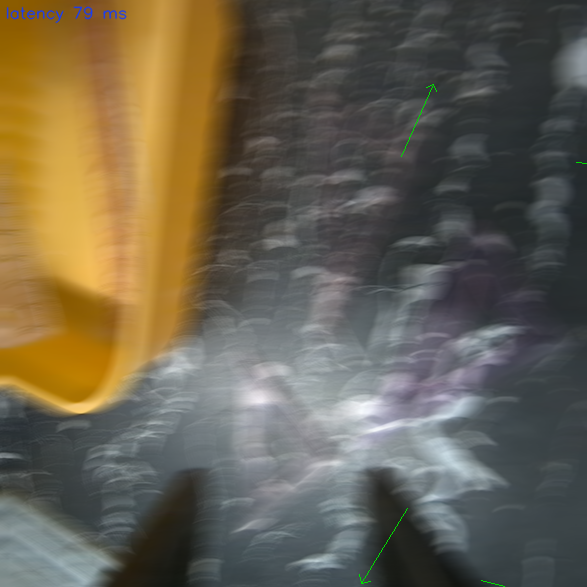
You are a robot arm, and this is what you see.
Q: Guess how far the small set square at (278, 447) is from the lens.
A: The camera is 209 mm from the small set square at (278, 447).
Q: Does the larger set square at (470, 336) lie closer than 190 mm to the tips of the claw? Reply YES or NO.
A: YES
